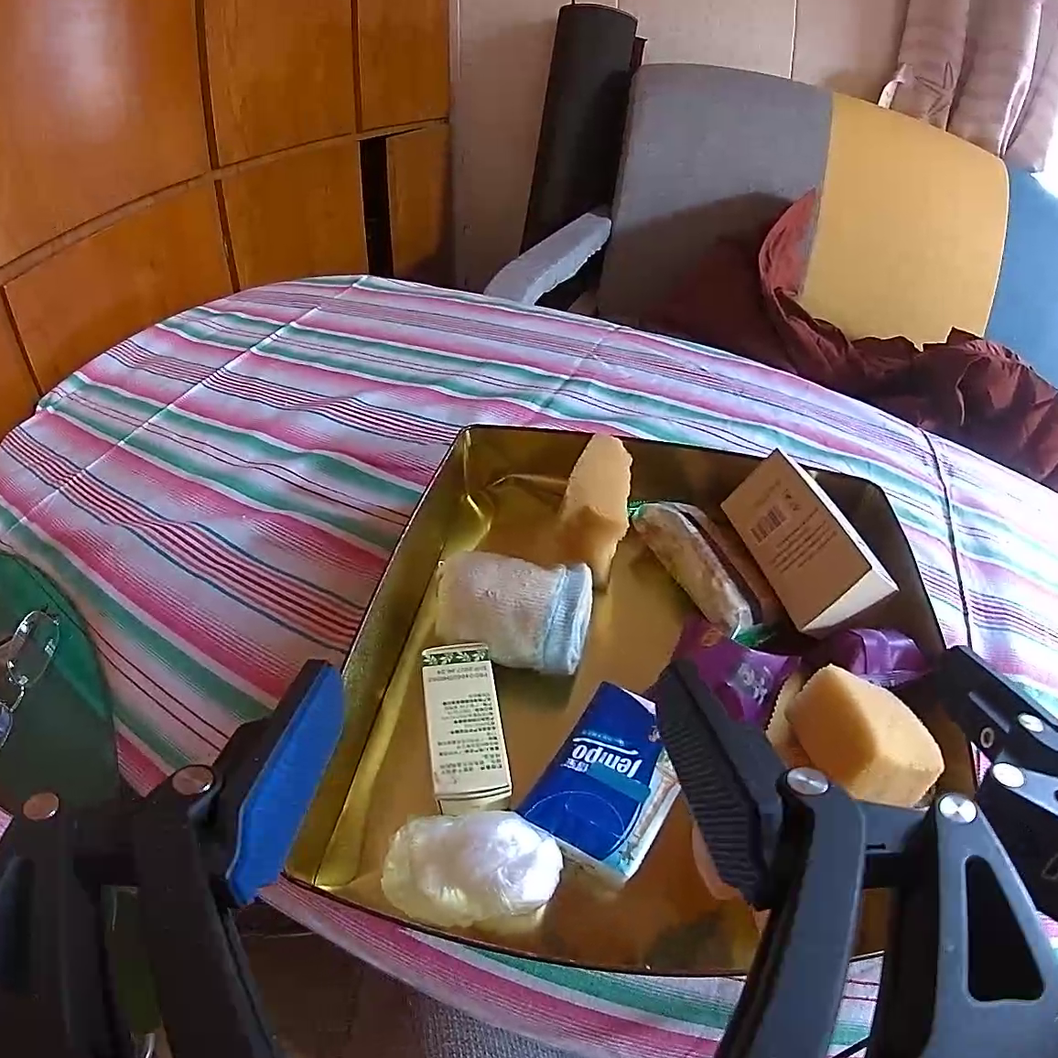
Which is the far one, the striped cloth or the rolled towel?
The striped cloth
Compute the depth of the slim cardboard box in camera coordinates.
8.4 inches
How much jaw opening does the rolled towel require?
2.8 inches
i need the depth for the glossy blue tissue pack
7.9 inches
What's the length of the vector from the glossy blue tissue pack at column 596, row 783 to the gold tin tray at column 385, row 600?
4.9 inches
